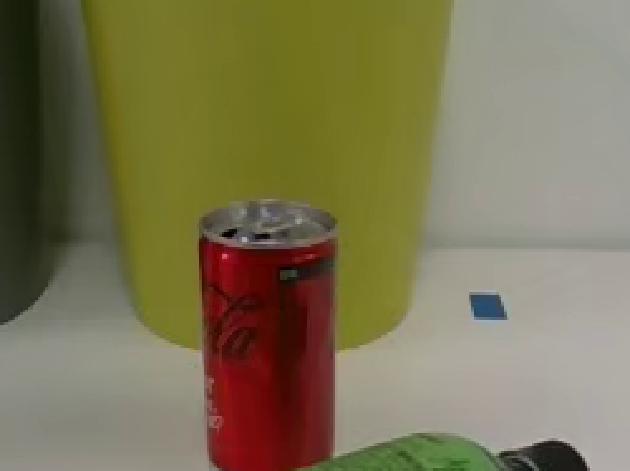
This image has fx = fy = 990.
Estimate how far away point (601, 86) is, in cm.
63.6
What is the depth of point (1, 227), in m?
0.506
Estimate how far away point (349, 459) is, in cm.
30.1
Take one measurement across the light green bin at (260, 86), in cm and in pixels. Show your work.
Real span: about 16.7 cm
Opposite edges: (95, 103), (436, 112)
Apparent span = sqrt((436 - 95)^2 + (112 - 103)^2) = 341 px
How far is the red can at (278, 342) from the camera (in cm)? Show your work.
Real span: about 5.0 cm
Opposite edges: (202, 342), (333, 342)
Apparent span = 333 - 202 = 131 px
Distance = focal length * real span / apparent span = 990 * 5.0 / 131 = 37.8 cm
